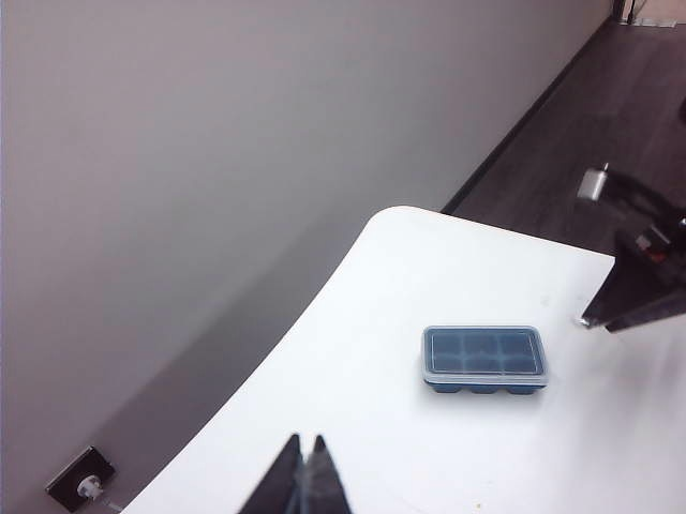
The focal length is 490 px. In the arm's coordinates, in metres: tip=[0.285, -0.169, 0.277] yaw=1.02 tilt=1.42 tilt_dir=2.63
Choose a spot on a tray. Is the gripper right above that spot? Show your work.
Tray: pixel (482, 387)
Where the gripper would land: below the image
Offset right in the image ~ 0.063 m
Offset up in the image ~ 0.236 m
Image right, in the arm's axes = (cos(yaw), sin(yaw)) = (cos(1.02), sin(1.02)) = (0.523, 0.852)
Image up, in the arm's axes = (-sin(yaw), cos(yaw)) = (-0.852, 0.523)
Move = offset right * image right + offset up * image up = 0.063 * (0.523, 0.852) + 0.236 * (-0.852, 0.523) = (-0.168, 0.177) m
Target = tip + move = (0.285, -0.169) + (-0.168, 0.177) = (0.117, 0.008) m
Length of the move = sqrt((-0.168)**2 + 0.177**2) = 0.244 m
Lined up (within 0.02 m)? 0.244 >= 0.02, so no
